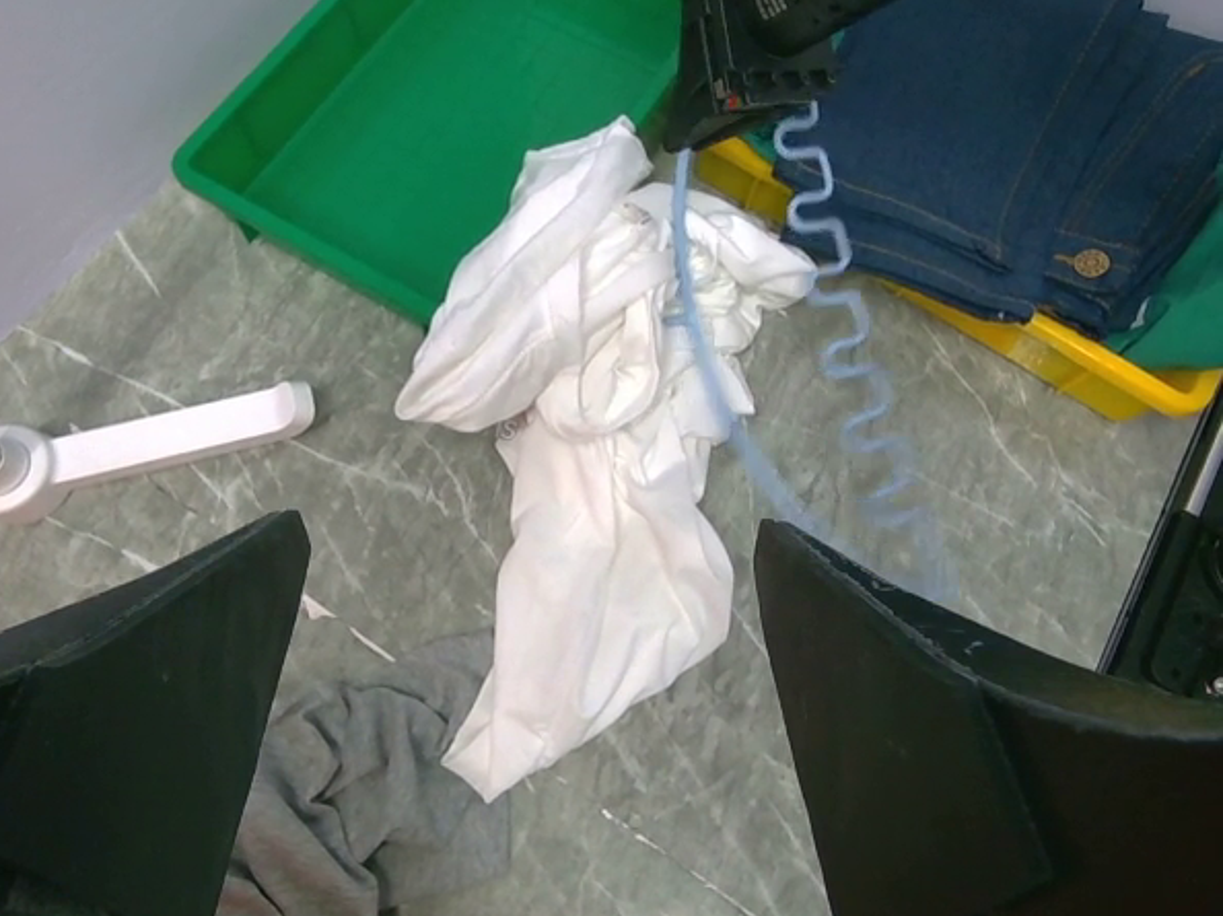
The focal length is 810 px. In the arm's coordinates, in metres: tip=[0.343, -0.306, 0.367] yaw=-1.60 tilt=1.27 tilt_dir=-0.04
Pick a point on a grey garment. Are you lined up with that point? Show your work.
Grey garment: at (361, 828)
Where the gripper would land if it went straight down: (533, 692)
Error right in the image ≈ -0.087 m
Error up in the image ≈ -0.070 m
Image right, in the arm's axes = (cos(yaw), sin(yaw)) = (cos(-1.60), sin(-1.60)) = (-0.029, -1.000)
Image up, in the arm's axes = (-sin(yaw), cos(yaw)) = (1.000, -0.029)
Move = error right × image right + error up × image up = -0.087 × (-0.029, -1.000) + (-0.070) × (1.000, -0.029) = (-0.067, 0.089) m
New position = tip + move = (0.343, -0.306) + (-0.067, 0.089) = (0.276, -0.217) m
Distance to move = √((-0.067)² + 0.089²) = 0.111 m
Lined up (within 0.02 m)? 0.111 ≥ 0.02, so no
